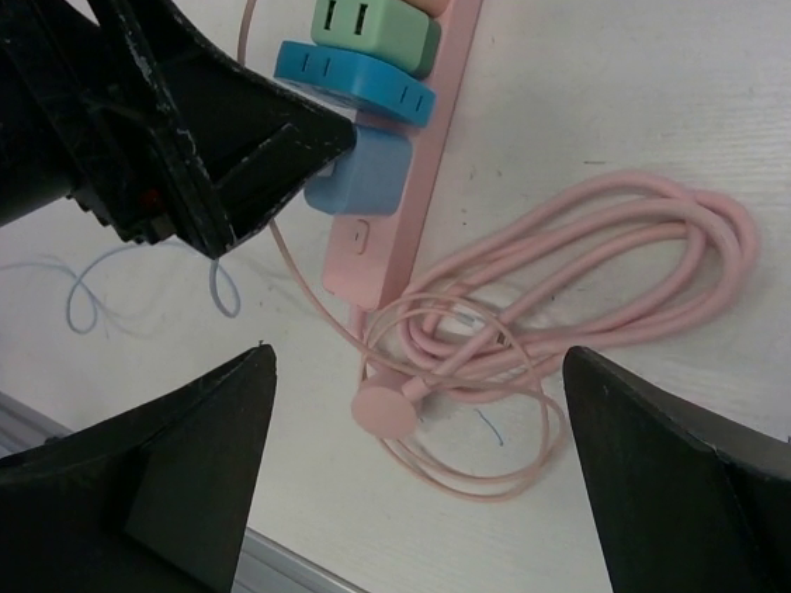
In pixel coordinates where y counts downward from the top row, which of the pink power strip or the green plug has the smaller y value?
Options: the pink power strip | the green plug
the green plug
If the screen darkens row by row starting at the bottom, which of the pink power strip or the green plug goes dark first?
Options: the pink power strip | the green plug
the pink power strip
